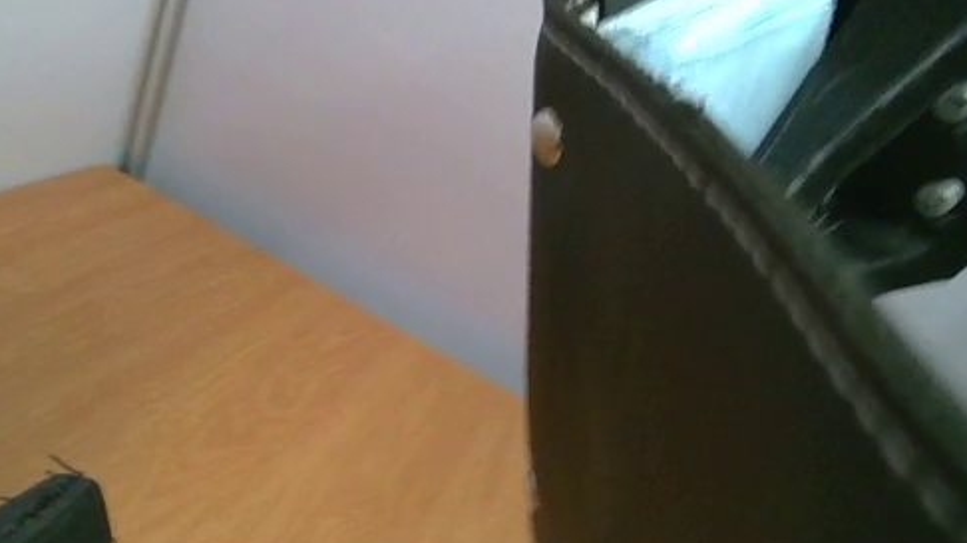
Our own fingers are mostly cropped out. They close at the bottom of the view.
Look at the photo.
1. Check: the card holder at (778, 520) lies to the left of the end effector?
No
